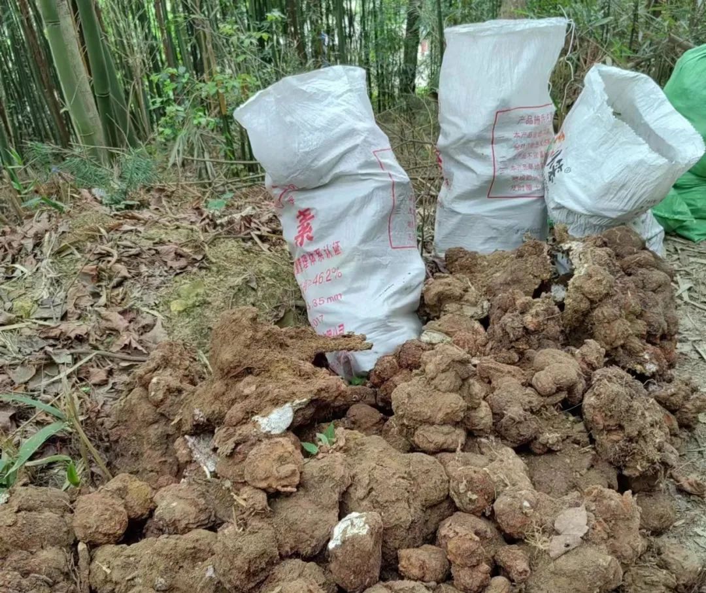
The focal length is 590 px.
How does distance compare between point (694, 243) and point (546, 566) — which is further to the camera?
point (694, 243)

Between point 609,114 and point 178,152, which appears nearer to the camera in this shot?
point 609,114

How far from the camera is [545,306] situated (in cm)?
161

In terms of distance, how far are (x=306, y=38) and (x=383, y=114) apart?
0.89 metres

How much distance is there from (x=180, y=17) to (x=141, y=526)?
345cm

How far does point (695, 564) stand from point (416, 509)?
1.88 feet

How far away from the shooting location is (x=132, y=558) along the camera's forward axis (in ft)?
3.51

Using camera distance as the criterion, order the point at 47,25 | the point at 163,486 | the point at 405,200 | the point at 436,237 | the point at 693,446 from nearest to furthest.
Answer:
the point at 163,486
the point at 693,446
the point at 405,200
the point at 436,237
the point at 47,25

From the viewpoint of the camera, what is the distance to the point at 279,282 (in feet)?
7.13

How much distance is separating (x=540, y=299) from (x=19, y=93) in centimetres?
521

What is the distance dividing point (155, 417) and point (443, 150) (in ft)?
4.58

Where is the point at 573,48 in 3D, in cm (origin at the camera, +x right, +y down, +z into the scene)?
(122, -137, 324)

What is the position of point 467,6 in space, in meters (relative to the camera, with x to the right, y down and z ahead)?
(0.79, -2.02, 4.07)

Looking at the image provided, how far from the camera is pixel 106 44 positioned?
13.1 ft

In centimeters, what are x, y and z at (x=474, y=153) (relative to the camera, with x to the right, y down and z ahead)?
(43, -51, 210)

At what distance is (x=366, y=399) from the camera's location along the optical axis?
155 cm

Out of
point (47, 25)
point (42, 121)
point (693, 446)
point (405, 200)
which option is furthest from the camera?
point (42, 121)

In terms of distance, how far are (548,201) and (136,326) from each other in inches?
58.2

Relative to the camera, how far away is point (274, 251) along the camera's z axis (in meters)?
2.33

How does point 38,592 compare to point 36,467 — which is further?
point 36,467

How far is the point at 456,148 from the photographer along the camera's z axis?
212 centimetres

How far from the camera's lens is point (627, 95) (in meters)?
2.13

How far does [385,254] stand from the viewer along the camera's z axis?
6.09 ft
